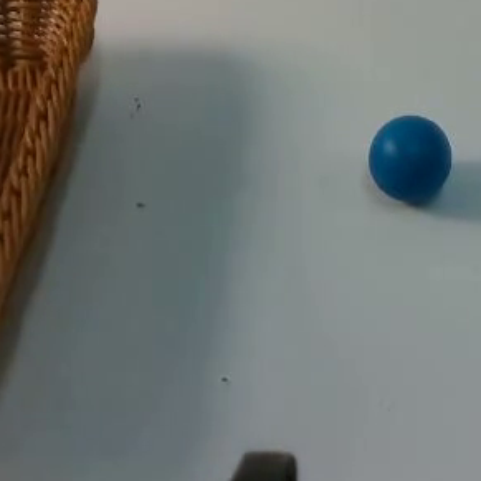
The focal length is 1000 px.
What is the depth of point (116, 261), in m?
0.51
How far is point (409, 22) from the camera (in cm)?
62.5
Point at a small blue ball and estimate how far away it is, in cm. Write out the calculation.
Location: (407, 157)
Opposite edges: (394, 199), (425, 117)
Size in the image = sqrt((425 - 394)^2 + (199 - 117)^2) = 88 px
True size: about 4.4 cm
Distance from the camera = focal length * true size / size in the image = 1000 * 4.4 / 88 = 50.0 cm
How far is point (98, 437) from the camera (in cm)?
44.1
